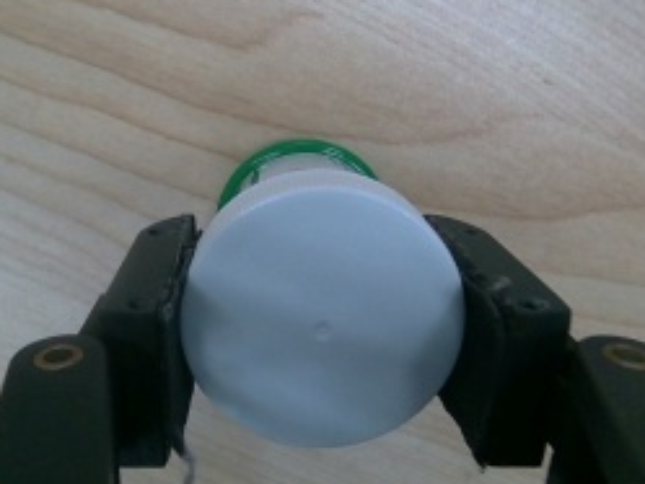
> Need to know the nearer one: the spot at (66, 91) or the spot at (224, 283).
The spot at (224, 283) sits closer.
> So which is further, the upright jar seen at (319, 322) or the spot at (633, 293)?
the spot at (633, 293)
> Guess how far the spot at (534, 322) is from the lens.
Estimated at 7.2 cm.
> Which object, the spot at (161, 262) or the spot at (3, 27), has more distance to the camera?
The spot at (3, 27) is further.
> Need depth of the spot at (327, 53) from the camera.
12.3 cm or so.
